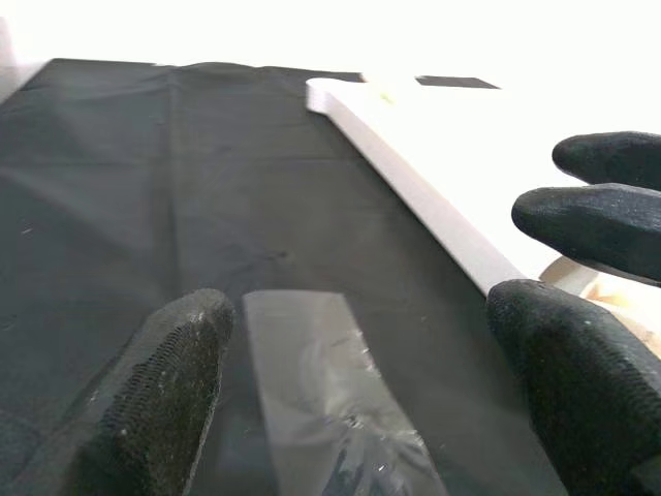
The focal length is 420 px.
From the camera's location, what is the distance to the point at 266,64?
0.730m

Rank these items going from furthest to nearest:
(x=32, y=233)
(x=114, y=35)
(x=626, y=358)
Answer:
(x=114, y=35) → (x=32, y=233) → (x=626, y=358)

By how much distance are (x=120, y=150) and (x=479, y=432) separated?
373mm

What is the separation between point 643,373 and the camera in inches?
2.37

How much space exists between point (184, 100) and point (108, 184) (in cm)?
23.9

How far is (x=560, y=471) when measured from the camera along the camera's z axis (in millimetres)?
72

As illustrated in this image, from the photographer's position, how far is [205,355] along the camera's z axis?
0.082 meters

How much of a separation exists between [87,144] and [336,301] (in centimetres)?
29.4

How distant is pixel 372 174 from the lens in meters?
0.413

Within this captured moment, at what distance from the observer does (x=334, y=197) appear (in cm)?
36.9

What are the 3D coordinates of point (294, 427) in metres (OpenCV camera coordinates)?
(-0.018, 0.082, 0.191)

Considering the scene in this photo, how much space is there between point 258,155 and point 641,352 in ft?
1.281

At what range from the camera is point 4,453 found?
16.6cm

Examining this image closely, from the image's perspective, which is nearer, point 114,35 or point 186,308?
point 186,308

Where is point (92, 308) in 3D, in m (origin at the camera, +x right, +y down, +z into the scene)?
(-0.136, 0.034, 0.235)

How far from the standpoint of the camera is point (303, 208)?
348 mm

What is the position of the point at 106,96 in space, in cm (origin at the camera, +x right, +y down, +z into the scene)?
(-27.7, -18.5, 50.6)

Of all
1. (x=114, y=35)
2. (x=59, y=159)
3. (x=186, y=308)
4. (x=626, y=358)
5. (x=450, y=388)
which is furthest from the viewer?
(x=114, y=35)

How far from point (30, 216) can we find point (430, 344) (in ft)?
0.917

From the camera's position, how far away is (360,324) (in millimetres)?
251

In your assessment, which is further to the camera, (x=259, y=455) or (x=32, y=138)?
(x=32, y=138)

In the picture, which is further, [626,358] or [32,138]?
[32,138]

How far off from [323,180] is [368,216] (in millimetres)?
67
